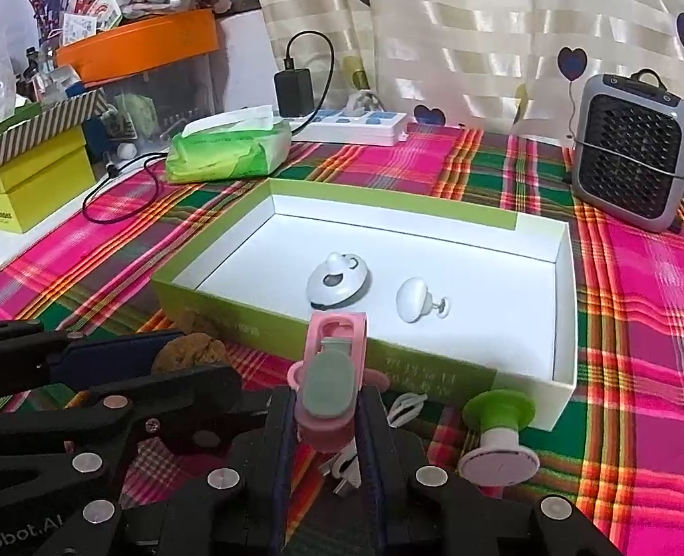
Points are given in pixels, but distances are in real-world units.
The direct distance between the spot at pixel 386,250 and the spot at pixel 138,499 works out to 9.0 inches.
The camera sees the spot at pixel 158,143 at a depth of 22.8 inches.
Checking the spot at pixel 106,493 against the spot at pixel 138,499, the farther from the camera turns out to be the spot at pixel 138,499.
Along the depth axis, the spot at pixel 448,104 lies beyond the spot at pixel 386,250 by 9.0 inches.
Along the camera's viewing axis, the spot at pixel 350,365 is 4.6 inches out.
